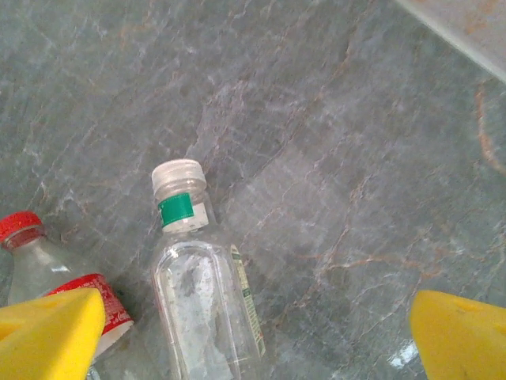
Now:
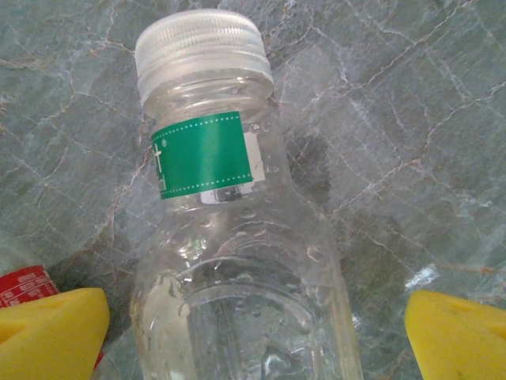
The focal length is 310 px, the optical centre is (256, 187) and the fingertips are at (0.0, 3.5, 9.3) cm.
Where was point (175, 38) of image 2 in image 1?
[166, 169]
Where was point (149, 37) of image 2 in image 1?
[157, 170]
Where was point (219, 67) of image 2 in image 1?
[182, 178]
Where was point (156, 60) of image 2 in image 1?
[159, 177]
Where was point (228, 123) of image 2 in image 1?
[185, 196]
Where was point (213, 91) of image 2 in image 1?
[180, 186]
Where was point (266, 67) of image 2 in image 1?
[201, 176]
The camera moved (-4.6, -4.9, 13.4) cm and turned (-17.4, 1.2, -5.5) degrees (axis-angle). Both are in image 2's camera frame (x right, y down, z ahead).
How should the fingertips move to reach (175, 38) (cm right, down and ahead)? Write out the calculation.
In image 1: (166, 169)
Lens distortion: small, but the parallax is too slight for a reliable depth
Estimated depth ≈ 8.3 cm
Right of the camera = (x − centre x) × depth / focal length = (175 − 256) × 8.3 / 310 = -2.2 cm
Down from the camera = (y − centre y) × depth / focal length = (38 − 187) × 8.3 / 310 = -4.0 cm
From the fingertips = (right, down, depth) − fingertips = (-2.2, -4.0, 8.3) − (0.0, 3.5, 9.3) = (-2.2, -7.5, -1.0) cm
Would closing now pinch that exact spot? no
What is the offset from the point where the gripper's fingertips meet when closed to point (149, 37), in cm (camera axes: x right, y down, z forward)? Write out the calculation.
In image 1: (157, 170)
Lens distortion: small
Without the rotation = (157, 170) rotated by (17.4, -1.2, 5.5) degrees = (149, 60)
Parallax in y = 60 − 37 = 23 px
Pixels from centre = 60 − 187 = -127 px
Depth = (focal length × move down − pixels from centre × move ahead) / parallax = (310 × (-4.9) − (-127) × 13.4) / 23 = (-1519 − (-1701.8)) / 23 = 182.8 / 23 = 7.9 cm
Right of the camera = (x − centre x) × depth / focal length = (149 − 256) × 7.9 / 310 = -2.7 cm
Down from the camera = (y − centre y) × depth / focal length = (37 − 187) × 7.9 / 310 = -3.8 cm
From the fingertips = (right, down, depth) − fingertips = (-2.7, -3.8, 7.9) − (0.0, 3.5, 9.3) = (-2.7, -7.3, -1.4) cm
Would closing now pinch that exact spot? no
